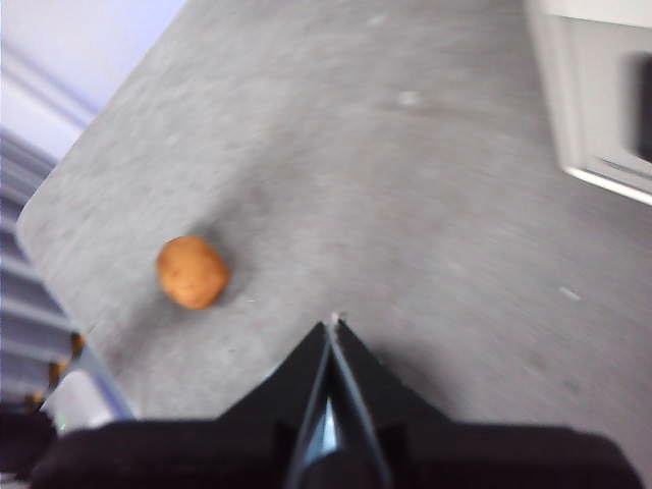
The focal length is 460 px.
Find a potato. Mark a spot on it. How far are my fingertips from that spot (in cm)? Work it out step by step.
Where the fingertips would meet: at (333, 331), depth ~ 13.4 cm
Potato: at (194, 274), depth ~ 43.6 cm
Ahead = object depth - fingertip depth = 43.6 - 13.4 = 30.2 cm
Right of the fingertips ~ -13.3 cm
Down from the fingertips ~ 0.4 cm
Distance = sqrt(ahead**2 + right**2 + down**2) = sqrt(30.2**2 + (-13.3)**2 + 0.4**2) = 33.0 cm
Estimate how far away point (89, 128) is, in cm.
73.6
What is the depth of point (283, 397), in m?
0.087
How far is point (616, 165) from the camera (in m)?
0.293
